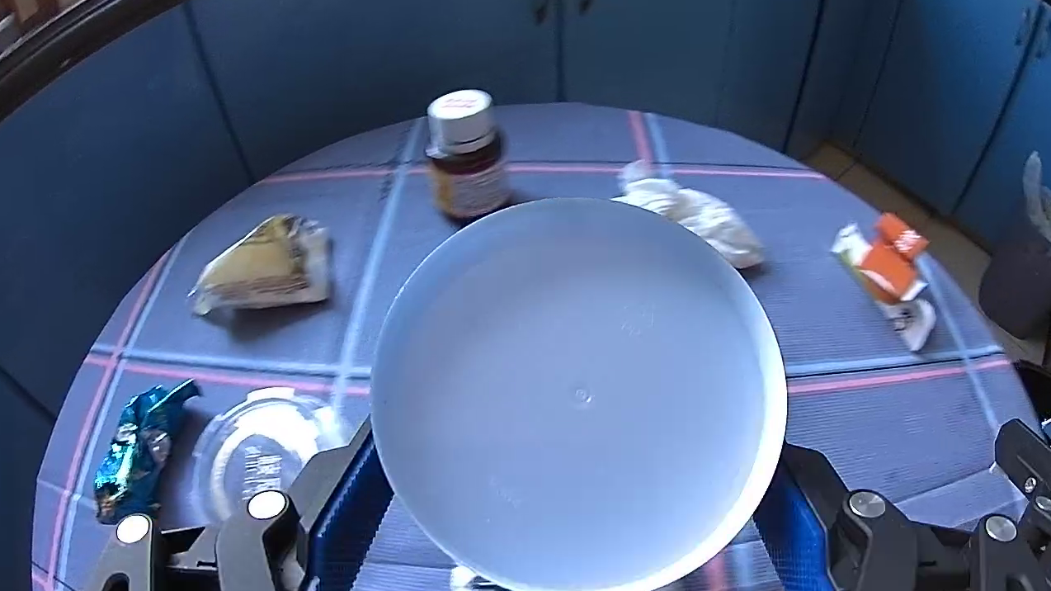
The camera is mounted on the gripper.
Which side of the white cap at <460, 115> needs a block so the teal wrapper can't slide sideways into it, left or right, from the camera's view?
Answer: left
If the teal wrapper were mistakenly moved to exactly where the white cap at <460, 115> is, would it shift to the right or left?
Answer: right
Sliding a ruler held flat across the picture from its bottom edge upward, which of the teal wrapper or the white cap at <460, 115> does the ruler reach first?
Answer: the teal wrapper
